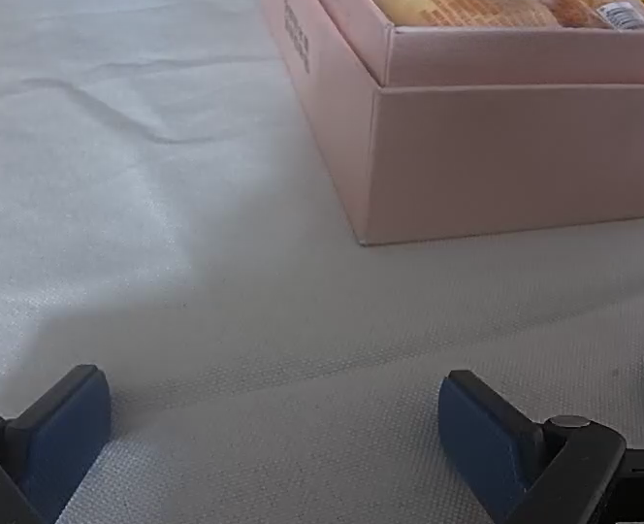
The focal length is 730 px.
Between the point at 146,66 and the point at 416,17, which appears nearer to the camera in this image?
the point at 416,17

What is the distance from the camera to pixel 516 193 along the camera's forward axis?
209 millimetres

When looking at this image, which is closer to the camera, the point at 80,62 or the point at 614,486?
the point at 614,486

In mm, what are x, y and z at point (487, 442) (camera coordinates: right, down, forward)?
(28, 30, 118)

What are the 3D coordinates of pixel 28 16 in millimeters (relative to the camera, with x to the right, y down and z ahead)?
(-149, -124, 334)

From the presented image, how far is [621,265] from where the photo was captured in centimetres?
21.1

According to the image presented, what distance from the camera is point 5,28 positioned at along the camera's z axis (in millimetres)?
321

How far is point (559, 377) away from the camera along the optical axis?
0.175m

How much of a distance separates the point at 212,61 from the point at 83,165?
9.2 centimetres

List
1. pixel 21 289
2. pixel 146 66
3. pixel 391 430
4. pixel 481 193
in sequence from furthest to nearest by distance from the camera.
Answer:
pixel 146 66 > pixel 481 193 > pixel 21 289 > pixel 391 430

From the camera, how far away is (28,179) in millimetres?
225

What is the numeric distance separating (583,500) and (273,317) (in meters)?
0.116

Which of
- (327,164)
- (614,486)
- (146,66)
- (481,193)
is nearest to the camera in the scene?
(614,486)

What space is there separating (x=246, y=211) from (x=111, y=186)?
4.6 cm

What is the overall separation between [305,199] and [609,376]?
10.6 cm

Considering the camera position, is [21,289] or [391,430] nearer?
[391,430]

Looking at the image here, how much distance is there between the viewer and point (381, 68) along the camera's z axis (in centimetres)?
17.9

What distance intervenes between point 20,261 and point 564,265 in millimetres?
159

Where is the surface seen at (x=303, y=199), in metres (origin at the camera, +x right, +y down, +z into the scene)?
(-0.006, -0.019, 0.227)

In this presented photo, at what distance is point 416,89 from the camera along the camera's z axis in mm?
181

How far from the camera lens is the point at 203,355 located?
0.174 metres

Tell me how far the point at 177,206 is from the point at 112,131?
5.3 centimetres

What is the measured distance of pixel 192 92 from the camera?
0.911 ft
